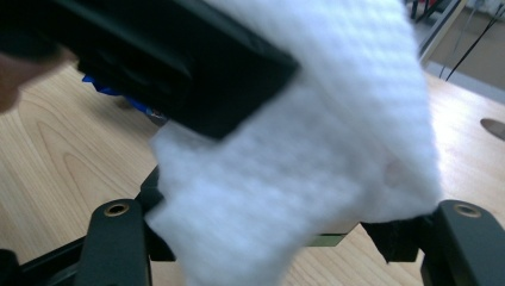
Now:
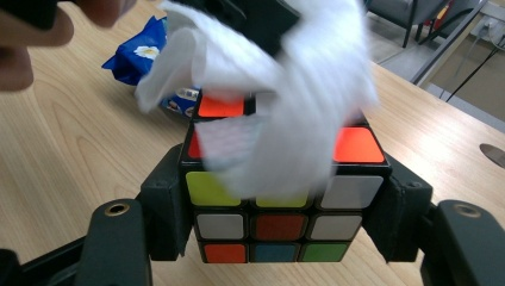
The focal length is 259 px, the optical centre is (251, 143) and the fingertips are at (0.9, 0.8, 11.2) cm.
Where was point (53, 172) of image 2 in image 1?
[40, 192]
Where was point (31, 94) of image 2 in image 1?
[15, 115]
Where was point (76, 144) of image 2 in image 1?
[63, 161]
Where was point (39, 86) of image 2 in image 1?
[24, 106]
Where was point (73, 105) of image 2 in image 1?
[58, 122]
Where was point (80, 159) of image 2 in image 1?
[67, 175]
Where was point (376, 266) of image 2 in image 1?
[378, 257]
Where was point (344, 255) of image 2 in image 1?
[339, 243]
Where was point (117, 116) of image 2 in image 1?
[103, 128]
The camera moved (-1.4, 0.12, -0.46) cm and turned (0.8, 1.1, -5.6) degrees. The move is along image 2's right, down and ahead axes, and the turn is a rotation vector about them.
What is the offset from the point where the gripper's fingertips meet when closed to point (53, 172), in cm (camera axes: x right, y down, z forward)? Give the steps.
Match in image 1: (40, 192)
Lens distortion: small
Corrected for the turn = (40, 192) rotated by (-0.8, -1.1, 5.6) degrees = (27, 175)
Shift in x = 27 − 53 = -26 px
Pixels from centre = 27 − 251 = -224 px
Depth = (focal length × move right − pixels from centre × move ahead) ÷ shift = (259 × (-1.4) − (-224) × (-0.46)) ÷ (-26) = (-362.6 − 103.04) ÷ (-26) = -465.64 ÷ (-26) = 17.9 cm
Right of the camera = (x − centre x) × depth ÷ focal length = (53 − 251) × 17.9 ÷ 259 = -13.7 cm
Down from the camera = (y − centre y) × depth ÷ focal length = (172 − 143) × 17.9 ÷ 259 = 2.0 cm
From the fingertips = (right, down, depth) − fingertips = (-13.7, 2.0, 17.9) − (0.9, 0.8, 11.2) = (-14.6, 1.2, 6.7) cm
Between the fingers? no
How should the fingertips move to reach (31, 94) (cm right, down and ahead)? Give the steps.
Match in image 1: (15, 115)
Lens distortion: small
Corrected for the turn = (15, 115) rotated by (-0.8, -1.1, 5.6) degrees = (10, 95)
Shift in x = 10 − 31 = -21 px
Pixels from centre = 10 − 251 = -241 px
Depth = (focal length × move right − pixels from centre × move ahead) ÷ shift = (259 × (-1.4) − (-241) × (-0.46)) ÷ (-21) = (-362.6 − 110.86) ÷ (-21) = -473.46 ÷ (-21) = 22.5 cm
Right of the camera ≈ -19.3 cm
Down from the camera ≈ -4.3 cm
From the fingertips = (right, down, depth) − fingertips = (-19.3, -4.3, 22.5) − (0.9, 0.8, 11.2) = (-20.2, -5.1, 11.3) cm
Between the fingers? no
